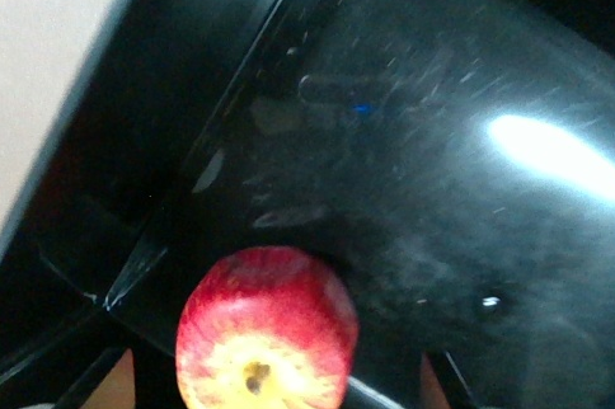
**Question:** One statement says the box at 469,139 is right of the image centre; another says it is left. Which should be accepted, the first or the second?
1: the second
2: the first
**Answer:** 2: the first

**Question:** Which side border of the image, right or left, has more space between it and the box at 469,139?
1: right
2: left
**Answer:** 2: left

